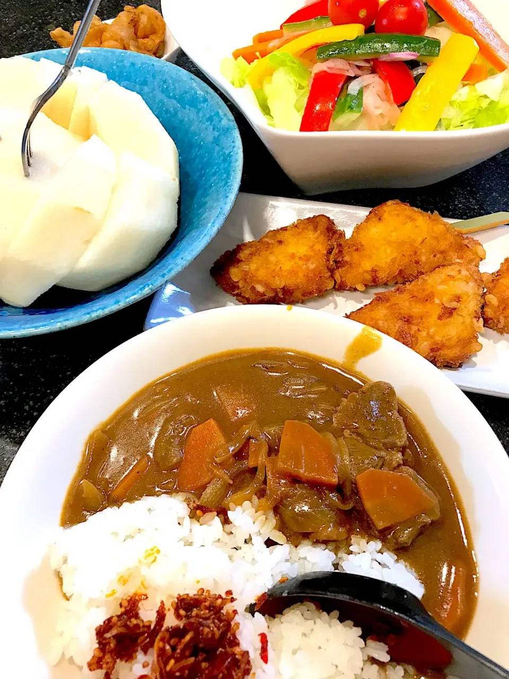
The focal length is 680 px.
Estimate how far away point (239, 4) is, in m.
0.45
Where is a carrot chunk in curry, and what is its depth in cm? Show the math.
Position in the image: (392, 497)
Edges: (357, 486), (431, 508)
Size in pixels = √((431 − 357)² + (508 − 486)²) = 77 px
Real size ≈ 3.2 cm
Depth = focal length × real size ÷ size in pixels = 680 × 3.2 ÷ 77 = 28.3 cm
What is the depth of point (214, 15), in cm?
43.9
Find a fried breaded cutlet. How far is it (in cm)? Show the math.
Position in the image: (401, 247)
Edges: (339, 263), (477, 241)
Size in pixels = √((477 − 339)² + (263 − 241)²) = 140 px
Real size ≈ 7.9 cm
Depth = focal length × real size ÷ size in pixels = 680 × 7.9 ÷ 140 = 38.4 cm
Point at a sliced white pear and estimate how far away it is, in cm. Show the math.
Position in the image: (129, 226)
Edges: (91, 290), (161, 170)
Size in pixels = √((161 − 91)² + (290 − 170)²) = 139 px
Real size ≈ 6.7 cm
Depth = focal length × real size ÷ size in pixels = 680 × 6.7 ÷ 139 = 32.8 cm
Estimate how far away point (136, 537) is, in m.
0.29
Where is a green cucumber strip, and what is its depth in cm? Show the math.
Position in the image: (380, 46)
Edges: (316, 51), (440, 44)
Size in pixels = √((440 − 316)² + (51 − 44)²) = 124 px
Real size ≈ 7.3 cm
Depth = focal length × real size ÷ size in pixels = 680 × 7.3 ÷ 124 = 40.0 cm
